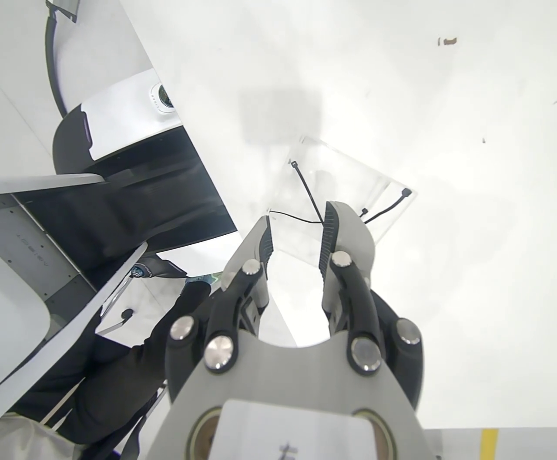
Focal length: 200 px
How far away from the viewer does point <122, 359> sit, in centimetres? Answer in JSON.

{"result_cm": 67.8}

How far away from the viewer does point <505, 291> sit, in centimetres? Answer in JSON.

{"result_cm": 20.4}

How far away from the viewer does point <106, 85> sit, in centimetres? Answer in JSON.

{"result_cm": 78.4}

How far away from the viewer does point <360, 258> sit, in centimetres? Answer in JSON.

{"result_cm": 8.6}

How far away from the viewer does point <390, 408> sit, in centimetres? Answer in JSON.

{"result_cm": 4.8}

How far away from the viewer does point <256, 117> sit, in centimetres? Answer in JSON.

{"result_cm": 16.6}

